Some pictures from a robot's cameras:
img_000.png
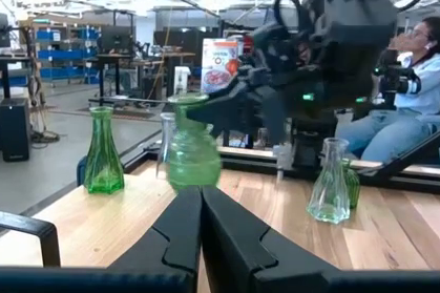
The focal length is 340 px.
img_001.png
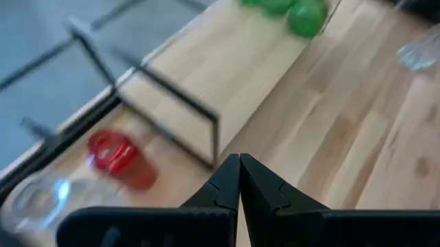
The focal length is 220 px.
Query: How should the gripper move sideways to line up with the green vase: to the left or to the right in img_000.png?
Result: left
